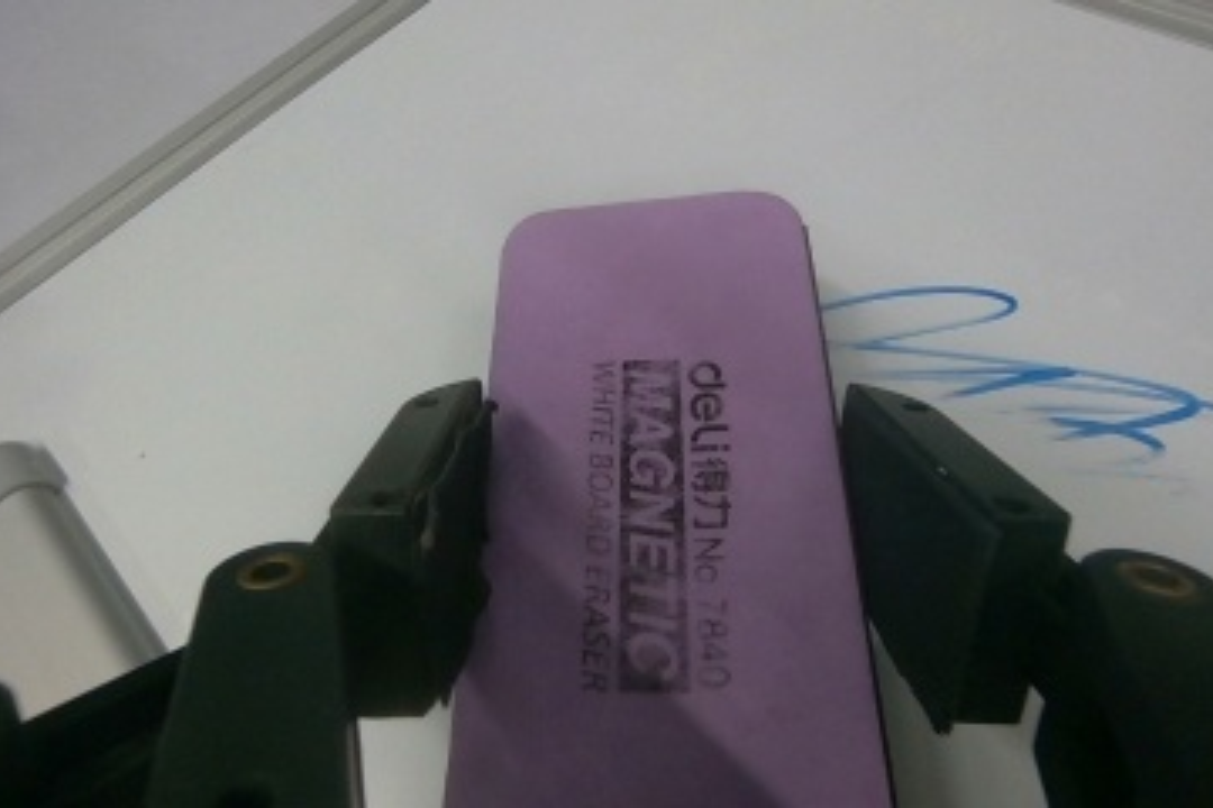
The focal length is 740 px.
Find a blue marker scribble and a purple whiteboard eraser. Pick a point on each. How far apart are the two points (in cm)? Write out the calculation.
Blue marker scribble: pixel (1137, 405), depth ~ 12.2 cm
Purple whiteboard eraser: pixel (665, 688), depth ~ 7.6 cm
Gap in the image plane ~ 8.9 cm
Depth gap = 12.2 - 7.6 = 4.6 cm
Total distance = sqrt(gap in the image plane**2 + depth gap**2) = sqrt(8.9**2 + 4.6**2) = 10.0 cm
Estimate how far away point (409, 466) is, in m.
0.075
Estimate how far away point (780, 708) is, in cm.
7.4
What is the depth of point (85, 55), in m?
0.246
